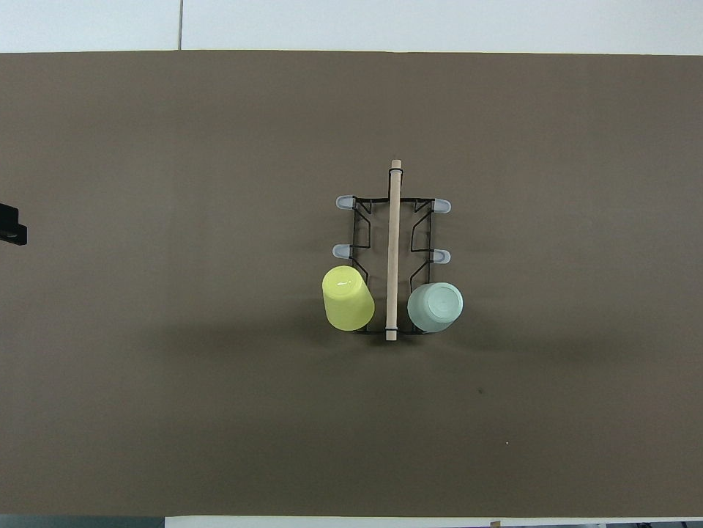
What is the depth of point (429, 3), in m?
0.916
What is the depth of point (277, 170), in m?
0.880
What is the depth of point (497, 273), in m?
0.852
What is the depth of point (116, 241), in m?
0.856
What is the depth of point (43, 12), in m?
0.917
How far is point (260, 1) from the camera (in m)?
0.915
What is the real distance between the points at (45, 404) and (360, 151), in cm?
67.3
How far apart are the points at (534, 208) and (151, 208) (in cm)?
66.2
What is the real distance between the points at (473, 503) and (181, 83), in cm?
87.2
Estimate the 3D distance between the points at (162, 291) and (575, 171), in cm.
73.9
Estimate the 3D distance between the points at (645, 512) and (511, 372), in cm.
30.7
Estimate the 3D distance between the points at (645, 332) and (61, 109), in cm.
108.6
